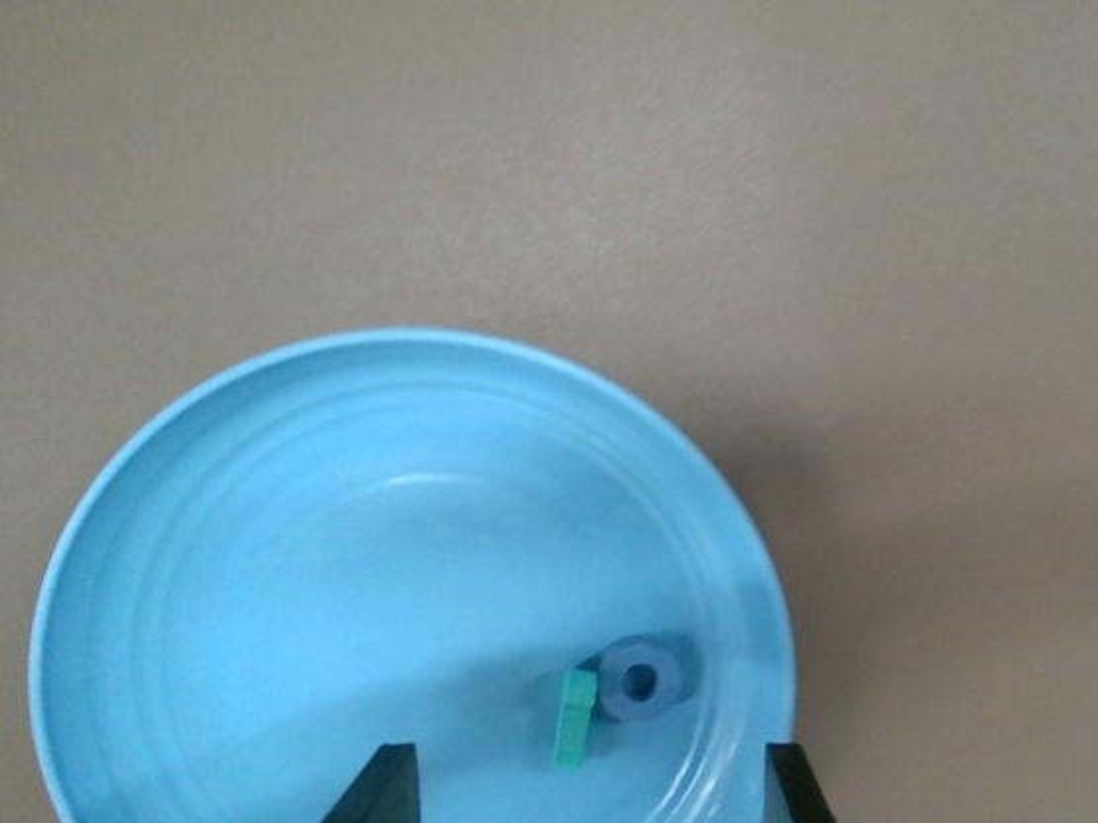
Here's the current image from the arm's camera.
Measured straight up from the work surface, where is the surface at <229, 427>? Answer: 0.7 inches
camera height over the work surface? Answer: 8.6 inches
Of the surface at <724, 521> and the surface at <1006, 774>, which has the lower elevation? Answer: the surface at <1006, 774>
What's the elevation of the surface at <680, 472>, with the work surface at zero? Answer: 0.8 inches
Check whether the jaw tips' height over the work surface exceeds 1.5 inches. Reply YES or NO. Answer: YES
